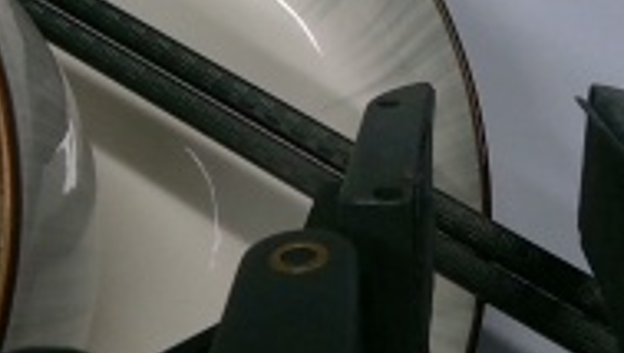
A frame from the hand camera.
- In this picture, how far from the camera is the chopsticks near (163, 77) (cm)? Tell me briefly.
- Depth: 11.0 cm.
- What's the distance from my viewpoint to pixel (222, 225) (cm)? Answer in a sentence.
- It's 14.6 cm away.
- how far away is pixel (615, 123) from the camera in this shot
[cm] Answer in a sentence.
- It's 8.6 cm away.
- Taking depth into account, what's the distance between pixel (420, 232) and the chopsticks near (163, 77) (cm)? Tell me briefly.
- Close to 5.0 cm.
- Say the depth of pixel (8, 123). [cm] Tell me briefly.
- Estimated at 8.2 cm.
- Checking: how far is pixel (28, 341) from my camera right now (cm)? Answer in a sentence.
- The depth is 8.7 cm.
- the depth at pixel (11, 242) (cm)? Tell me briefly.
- 8.0 cm.
